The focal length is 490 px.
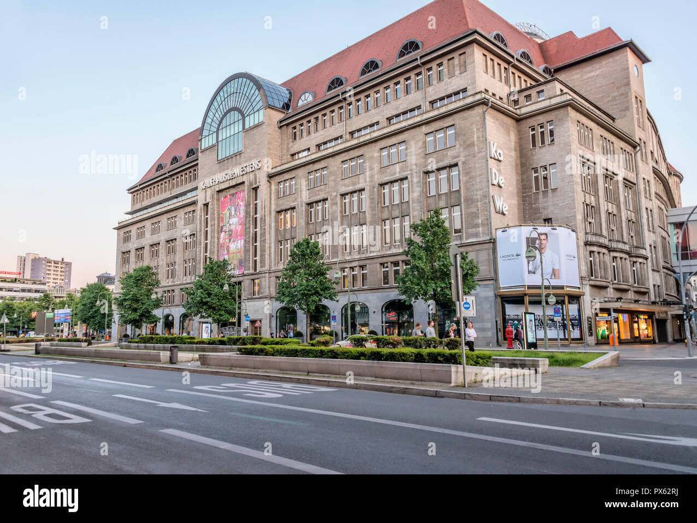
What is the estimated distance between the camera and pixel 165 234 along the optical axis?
259 feet

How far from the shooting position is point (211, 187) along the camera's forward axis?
221 feet

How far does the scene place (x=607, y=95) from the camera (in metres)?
54.1

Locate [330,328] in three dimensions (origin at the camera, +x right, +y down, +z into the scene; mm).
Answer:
(-1872, 6812, 49727)

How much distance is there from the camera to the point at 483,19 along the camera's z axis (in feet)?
158

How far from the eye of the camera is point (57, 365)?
86.7 feet

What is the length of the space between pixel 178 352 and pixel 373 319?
75.4ft

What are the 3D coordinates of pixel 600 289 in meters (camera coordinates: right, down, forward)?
(21.91, 2.48, 42.31)

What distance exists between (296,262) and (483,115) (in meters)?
20.6

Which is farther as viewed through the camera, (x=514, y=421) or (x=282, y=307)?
(x=282, y=307)

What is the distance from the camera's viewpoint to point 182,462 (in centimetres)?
587

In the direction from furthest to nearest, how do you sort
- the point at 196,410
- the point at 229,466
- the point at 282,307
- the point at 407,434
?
1. the point at 282,307
2. the point at 196,410
3. the point at 407,434
4. the point at 229,466

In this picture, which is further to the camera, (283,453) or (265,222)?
(265,222)

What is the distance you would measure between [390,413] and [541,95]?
43975mm

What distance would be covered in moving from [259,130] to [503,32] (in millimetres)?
29874

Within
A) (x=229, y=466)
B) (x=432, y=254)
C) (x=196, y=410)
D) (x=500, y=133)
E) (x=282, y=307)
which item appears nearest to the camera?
(x=229, y=466)

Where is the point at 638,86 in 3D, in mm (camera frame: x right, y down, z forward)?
(33042, -19928, 55356)

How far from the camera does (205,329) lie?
6217 cm

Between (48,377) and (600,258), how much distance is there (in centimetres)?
4187

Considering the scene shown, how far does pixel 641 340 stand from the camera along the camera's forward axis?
48.4m

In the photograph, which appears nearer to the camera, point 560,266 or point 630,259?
point 560,266

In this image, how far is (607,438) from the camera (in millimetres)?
7112

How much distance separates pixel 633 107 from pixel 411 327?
116 ft
